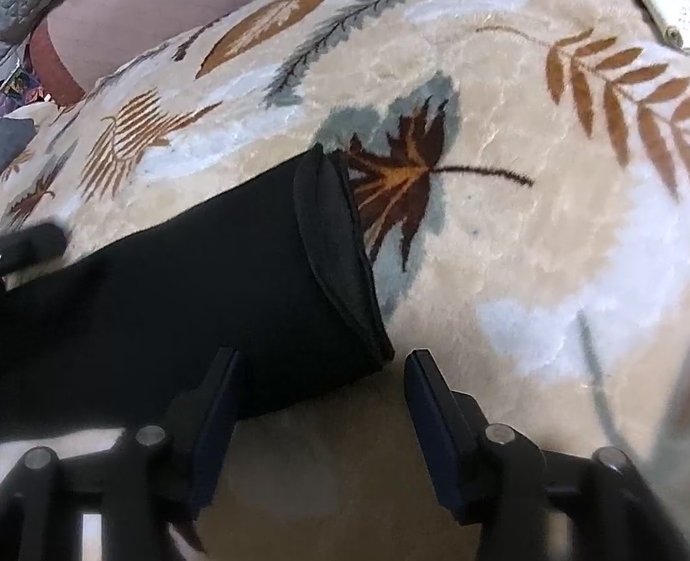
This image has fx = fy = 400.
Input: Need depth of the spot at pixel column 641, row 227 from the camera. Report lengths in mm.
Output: Approximately 117mm.
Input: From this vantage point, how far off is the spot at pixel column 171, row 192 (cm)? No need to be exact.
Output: Approximately 23cm.
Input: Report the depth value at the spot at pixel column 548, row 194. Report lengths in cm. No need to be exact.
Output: Approximately 14cm.
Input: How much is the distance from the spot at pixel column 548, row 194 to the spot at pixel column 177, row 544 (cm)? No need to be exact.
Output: Approximately 20cm.
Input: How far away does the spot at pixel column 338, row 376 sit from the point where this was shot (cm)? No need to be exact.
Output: Approximately 13cm.
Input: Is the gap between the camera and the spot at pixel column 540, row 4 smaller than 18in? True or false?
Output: True.
